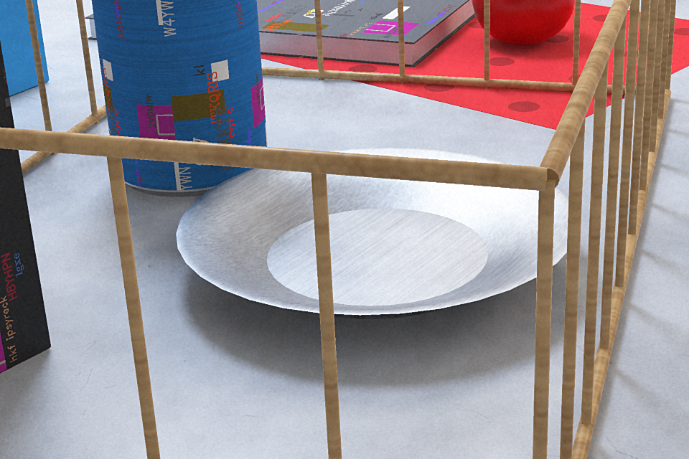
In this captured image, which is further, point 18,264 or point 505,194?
point 505,194

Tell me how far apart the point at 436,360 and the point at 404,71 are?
30.4cm

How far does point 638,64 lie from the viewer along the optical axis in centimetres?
46.6

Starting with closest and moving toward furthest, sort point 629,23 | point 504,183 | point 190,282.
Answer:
point 504,183 → point 629,23 → point 190,282

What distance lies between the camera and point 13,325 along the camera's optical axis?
428 millimetres

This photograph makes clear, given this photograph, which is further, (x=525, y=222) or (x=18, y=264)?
(x=525, y=222)

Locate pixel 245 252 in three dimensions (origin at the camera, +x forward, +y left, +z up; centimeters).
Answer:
(48.9, 3.9, -0.9)

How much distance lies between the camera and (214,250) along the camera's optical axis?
0.479m

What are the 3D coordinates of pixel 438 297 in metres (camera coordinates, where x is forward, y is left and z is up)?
(0.451, -0.035, -0.025)

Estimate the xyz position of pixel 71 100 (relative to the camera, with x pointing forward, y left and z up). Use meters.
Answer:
(0.701, 0.155, 0.074)

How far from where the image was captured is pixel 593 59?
0.310 meters

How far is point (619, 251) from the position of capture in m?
0.449

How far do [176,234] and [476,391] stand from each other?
0.469ft

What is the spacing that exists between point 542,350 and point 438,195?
0.895ft

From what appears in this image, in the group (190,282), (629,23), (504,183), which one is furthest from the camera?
(190,282)

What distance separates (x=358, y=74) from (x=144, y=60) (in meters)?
0.194

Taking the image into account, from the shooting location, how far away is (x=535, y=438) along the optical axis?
27.3 centimetres

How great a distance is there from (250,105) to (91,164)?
0.318 ft

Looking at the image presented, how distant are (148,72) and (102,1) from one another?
1.42 inches

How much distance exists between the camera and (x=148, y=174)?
560mm

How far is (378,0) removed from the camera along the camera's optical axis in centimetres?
81.4

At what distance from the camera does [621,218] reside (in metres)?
0.444

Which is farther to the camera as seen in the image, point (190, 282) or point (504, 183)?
point (190, 282)
